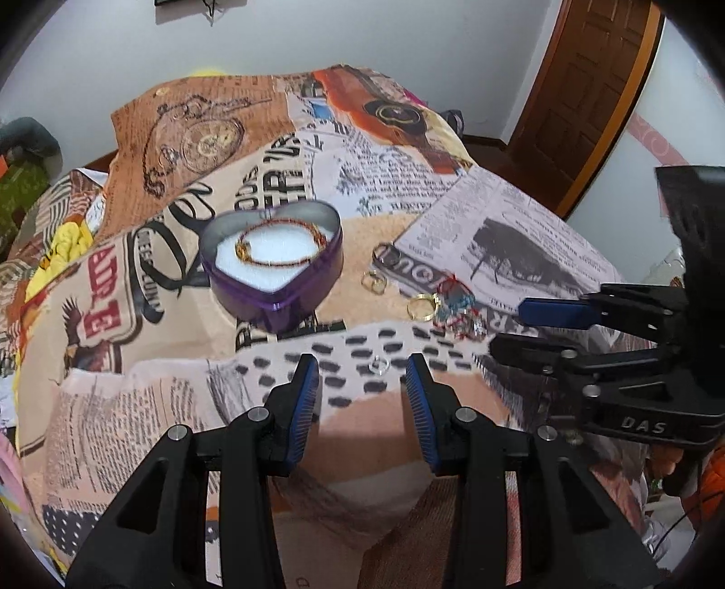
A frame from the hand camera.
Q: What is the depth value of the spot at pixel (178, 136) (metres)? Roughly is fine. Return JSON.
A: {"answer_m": 0.37}
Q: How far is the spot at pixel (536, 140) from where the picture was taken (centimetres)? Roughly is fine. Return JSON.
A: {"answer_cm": 148}
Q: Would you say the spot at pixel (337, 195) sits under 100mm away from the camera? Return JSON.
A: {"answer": false}
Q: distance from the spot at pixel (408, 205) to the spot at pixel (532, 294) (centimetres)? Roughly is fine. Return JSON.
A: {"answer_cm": 14}
